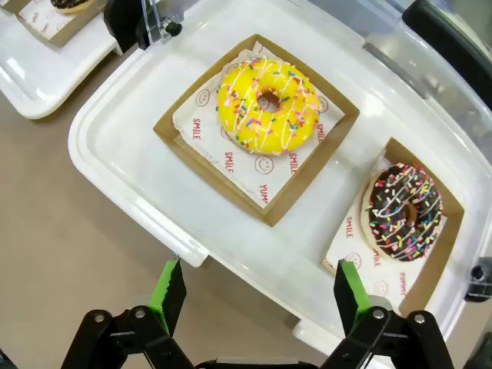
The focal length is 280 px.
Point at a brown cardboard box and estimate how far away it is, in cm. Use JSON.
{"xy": [300, 181], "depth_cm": 24.4}
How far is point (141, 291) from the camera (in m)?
0.234
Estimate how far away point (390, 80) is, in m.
0.287
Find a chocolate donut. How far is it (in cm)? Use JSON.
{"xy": [402, 204], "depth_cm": 22.4}
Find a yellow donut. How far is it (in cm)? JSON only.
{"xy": [264, 132], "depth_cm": 22.7}
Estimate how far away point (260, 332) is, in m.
0.240
